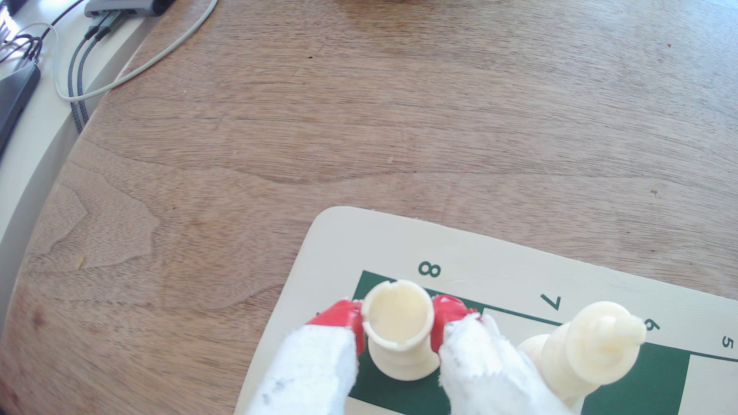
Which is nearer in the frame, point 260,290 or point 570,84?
point 260,290

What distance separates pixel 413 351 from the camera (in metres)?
0.112

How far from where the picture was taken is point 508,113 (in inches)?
6.51

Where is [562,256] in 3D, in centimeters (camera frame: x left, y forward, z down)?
(-5.4, 13.9, 1.2)

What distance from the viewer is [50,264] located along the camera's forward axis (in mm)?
154

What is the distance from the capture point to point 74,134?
0.213 m

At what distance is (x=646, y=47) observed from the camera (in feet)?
0.592

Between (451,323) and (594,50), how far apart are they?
148 mm

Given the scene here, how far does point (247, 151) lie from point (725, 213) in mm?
188

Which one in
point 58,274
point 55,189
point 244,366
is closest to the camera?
point 244,366

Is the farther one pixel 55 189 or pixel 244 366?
pixel 55 189

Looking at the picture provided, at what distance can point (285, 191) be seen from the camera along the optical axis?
15.8 cm

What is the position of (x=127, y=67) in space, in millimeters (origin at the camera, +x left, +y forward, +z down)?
(140, 205, -81)

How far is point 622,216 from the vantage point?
14.3 centimetres

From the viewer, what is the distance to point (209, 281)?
145 millimetres

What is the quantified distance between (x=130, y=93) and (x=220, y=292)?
124mm

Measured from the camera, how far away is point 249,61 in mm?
191

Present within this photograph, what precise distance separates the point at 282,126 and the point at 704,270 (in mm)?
166

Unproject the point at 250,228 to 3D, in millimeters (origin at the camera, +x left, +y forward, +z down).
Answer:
(46, 153, 4)

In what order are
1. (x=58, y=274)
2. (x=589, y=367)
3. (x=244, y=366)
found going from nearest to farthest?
1. (x=589, y=367)
2. (x=244, y=366)
3. (x=58, y=274)

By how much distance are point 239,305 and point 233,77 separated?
0.102m

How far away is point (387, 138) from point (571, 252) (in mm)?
74

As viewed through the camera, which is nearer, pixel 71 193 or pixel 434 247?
pixel 434 247
